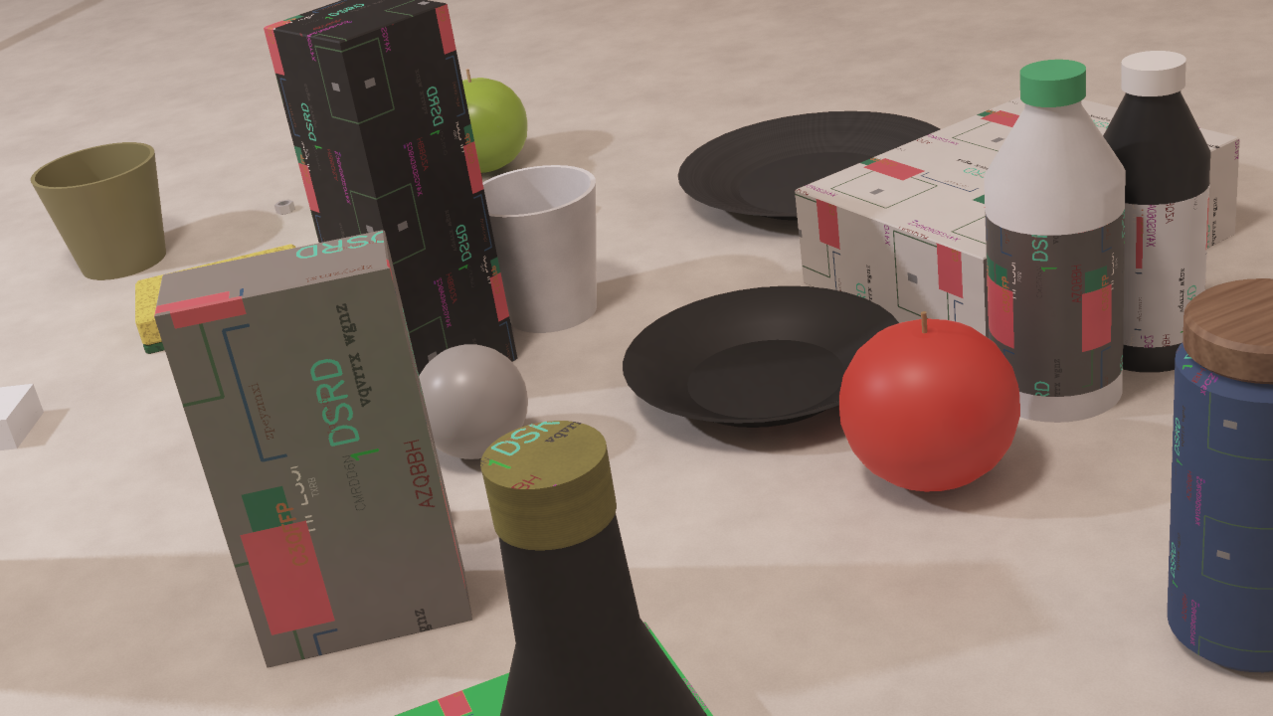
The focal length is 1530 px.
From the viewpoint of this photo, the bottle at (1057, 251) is 722mm away.
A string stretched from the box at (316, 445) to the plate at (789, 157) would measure 577mm.
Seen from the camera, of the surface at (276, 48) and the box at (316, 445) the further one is the surface at (276, 48).
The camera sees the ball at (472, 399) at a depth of 777mm.
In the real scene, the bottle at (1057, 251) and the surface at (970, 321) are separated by 110mm, point to point.
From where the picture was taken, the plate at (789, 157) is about 1124mm away.
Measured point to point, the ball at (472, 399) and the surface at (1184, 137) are 375mm apart.
